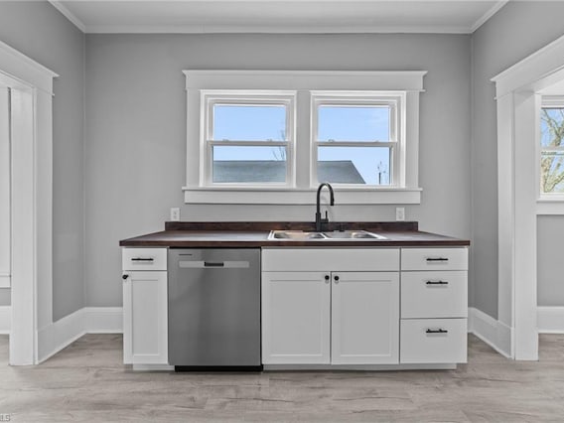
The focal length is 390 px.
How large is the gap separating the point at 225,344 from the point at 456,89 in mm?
2791

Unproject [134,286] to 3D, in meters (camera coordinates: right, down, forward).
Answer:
(-0.94, 0.48, 2.51)

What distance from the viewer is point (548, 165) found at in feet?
11.5

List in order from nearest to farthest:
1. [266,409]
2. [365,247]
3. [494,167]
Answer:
[266,409] < [365,247] < [494,167]

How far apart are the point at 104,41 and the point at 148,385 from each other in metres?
2.78

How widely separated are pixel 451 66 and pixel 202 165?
90.8 inches

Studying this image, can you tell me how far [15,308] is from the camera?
2.73 m

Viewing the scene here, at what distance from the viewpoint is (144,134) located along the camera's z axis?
337 cm

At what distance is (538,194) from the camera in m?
3.46

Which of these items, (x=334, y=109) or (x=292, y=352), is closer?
(x=292, y=352)

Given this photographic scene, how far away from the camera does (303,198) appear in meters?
3.34

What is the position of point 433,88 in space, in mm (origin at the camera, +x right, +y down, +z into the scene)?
(1302, -1054, 3361)

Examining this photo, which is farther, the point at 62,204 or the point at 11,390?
the point at 62,204

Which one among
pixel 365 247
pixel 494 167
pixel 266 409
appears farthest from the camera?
pixel 494 167

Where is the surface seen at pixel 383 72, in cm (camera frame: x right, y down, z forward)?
(86, -117, 329)

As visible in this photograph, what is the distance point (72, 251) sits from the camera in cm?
321

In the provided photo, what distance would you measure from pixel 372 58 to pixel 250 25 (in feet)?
3.50

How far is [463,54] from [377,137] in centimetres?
101

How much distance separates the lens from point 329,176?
3.43 meters

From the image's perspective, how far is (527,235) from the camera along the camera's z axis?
9.21 ft

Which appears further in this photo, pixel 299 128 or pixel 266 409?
pixel 299 128

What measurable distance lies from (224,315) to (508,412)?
1680 mm

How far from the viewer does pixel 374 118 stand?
3.44m
